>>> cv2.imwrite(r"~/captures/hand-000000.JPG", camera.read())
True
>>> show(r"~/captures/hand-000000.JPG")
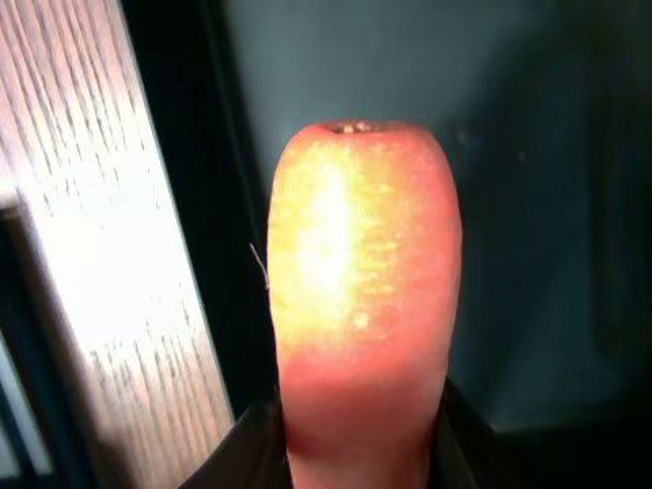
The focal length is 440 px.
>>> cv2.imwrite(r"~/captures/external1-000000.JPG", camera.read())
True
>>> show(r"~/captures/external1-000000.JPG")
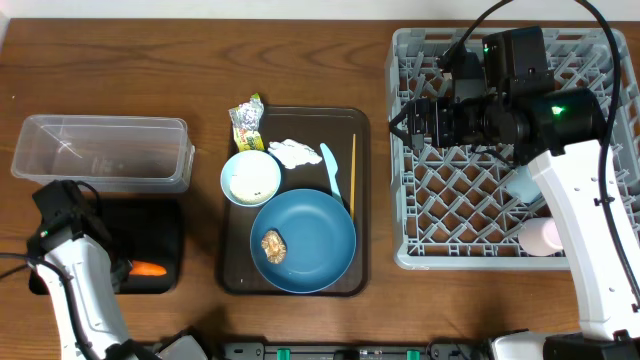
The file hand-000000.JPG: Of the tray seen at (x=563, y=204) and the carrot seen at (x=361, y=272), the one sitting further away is the tray.
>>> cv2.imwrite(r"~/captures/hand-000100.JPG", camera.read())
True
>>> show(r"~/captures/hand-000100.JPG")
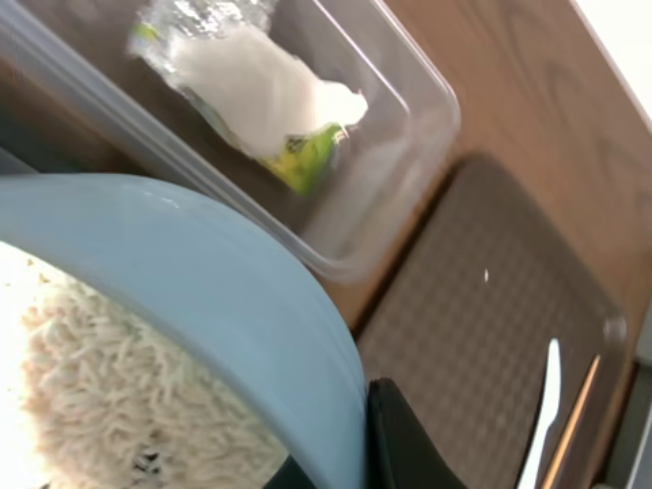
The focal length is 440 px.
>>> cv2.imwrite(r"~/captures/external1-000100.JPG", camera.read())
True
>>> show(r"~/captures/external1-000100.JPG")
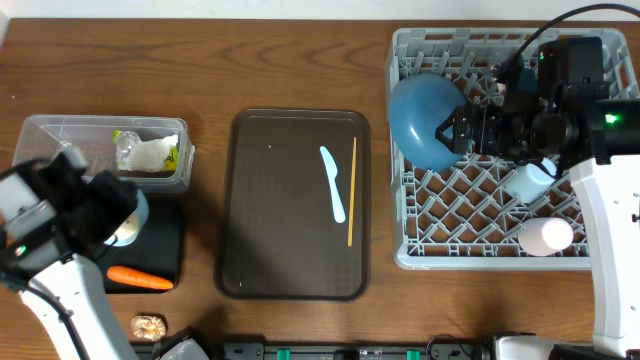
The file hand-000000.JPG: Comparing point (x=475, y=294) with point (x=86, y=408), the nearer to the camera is point (x=475, y=294).
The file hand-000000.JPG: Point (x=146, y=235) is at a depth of 175 millimetres.
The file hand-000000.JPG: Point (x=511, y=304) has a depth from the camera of 168 millimetres.
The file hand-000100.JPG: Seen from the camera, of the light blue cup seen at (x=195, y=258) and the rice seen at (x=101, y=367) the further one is the rice.
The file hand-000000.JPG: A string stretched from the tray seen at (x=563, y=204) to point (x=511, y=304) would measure 43 millimetres.
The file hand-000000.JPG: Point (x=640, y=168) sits 152 millimetres from the camera.
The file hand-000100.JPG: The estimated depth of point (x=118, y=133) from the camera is 258 millimetres.
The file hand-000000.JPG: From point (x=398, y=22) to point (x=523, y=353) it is 134 millimetres.
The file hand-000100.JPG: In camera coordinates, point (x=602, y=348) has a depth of 456 millimetres.
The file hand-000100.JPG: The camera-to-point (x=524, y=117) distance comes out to 422 millimetres.
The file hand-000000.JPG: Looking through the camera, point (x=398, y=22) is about 147 millimetres away.
